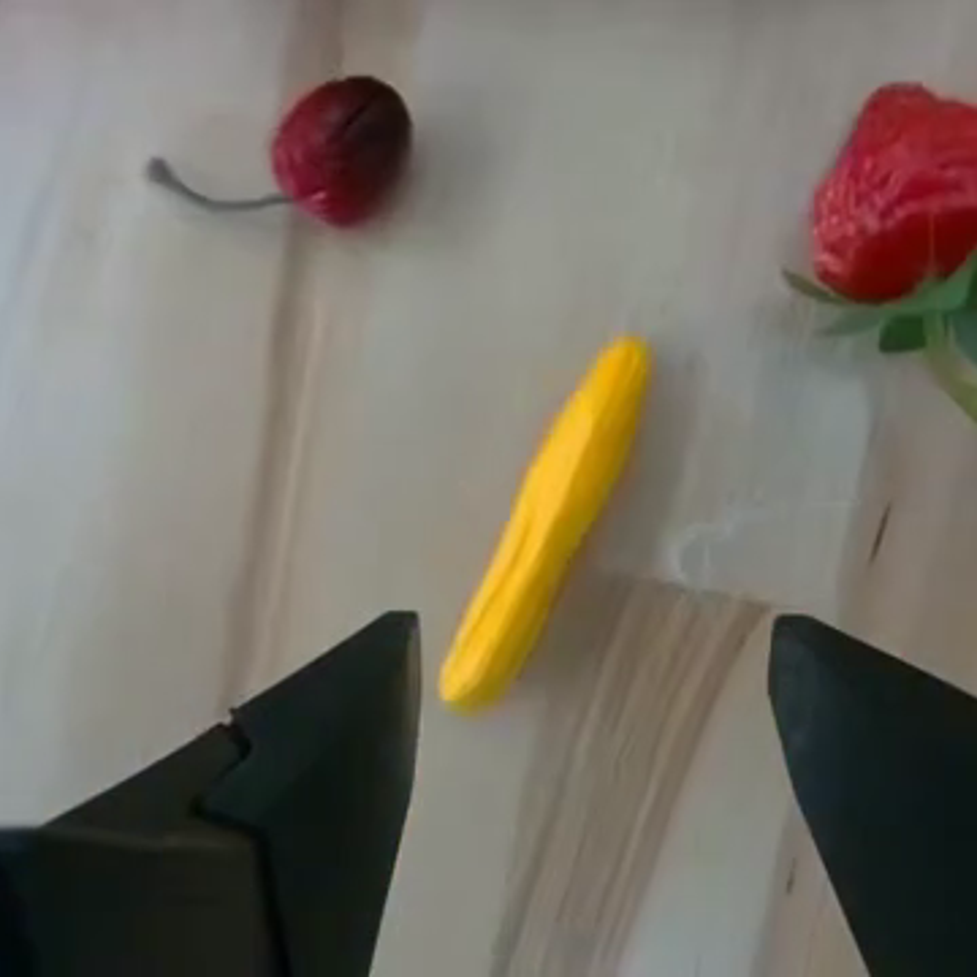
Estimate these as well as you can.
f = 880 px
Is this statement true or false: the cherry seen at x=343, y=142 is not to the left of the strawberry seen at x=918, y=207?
false
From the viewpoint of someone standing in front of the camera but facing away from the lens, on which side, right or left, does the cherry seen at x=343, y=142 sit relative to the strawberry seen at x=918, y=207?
left
